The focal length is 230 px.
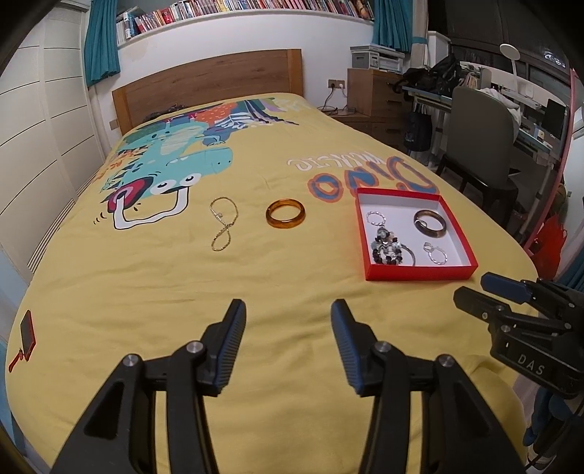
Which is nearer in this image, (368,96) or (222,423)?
(222,423)

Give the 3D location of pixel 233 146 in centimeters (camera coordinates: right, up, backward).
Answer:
(-20.9, 37.9, -77.1)

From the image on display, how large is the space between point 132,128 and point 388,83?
209.8 cm

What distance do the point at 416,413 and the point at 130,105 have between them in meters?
2.17

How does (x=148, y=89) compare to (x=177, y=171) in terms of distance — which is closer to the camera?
(x=177, y=171)

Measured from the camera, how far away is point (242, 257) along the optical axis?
36.0 cm

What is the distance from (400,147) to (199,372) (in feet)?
7.21

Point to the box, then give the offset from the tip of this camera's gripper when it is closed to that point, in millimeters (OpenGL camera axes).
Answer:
(420,272), offset (197, -5, -164)

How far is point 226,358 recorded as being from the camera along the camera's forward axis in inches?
3.11

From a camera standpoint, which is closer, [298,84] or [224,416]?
[224,416]

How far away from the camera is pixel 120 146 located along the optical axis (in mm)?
1056

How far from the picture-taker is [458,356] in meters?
0.20

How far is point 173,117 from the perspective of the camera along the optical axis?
1.16 meters

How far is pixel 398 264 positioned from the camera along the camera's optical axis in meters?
0.34

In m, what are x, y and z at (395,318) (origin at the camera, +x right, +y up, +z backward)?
(0.143, -0.097, -0.267)

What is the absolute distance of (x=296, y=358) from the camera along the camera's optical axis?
24.2 centimetres

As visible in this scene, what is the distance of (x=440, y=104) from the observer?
3.300ft

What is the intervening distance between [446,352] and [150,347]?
404 mm
